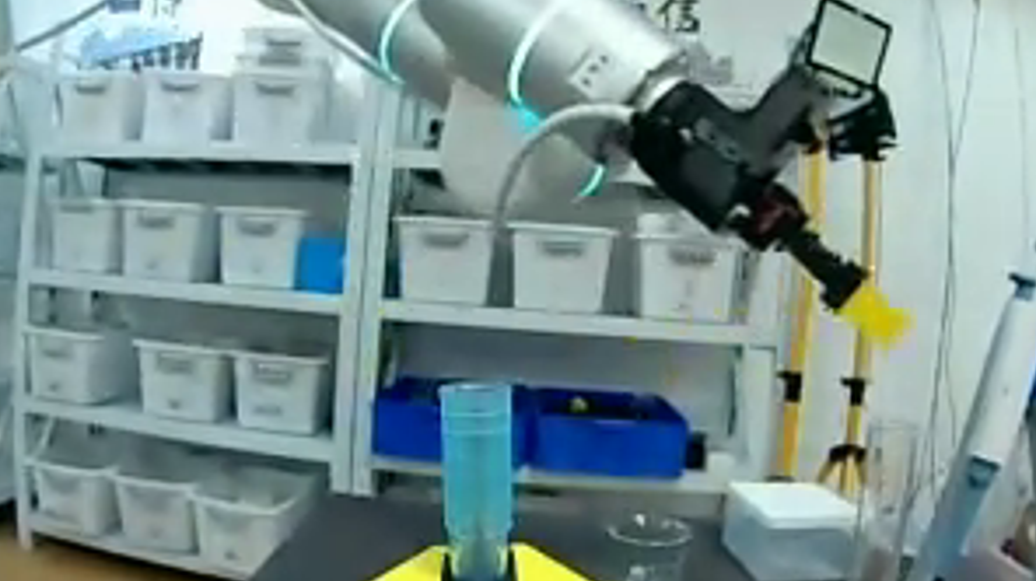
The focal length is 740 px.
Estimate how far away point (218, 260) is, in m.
2.210
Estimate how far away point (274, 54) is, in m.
2.127
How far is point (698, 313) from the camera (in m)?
1.956
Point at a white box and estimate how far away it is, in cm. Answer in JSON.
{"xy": [558, 257], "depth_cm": 198.2}
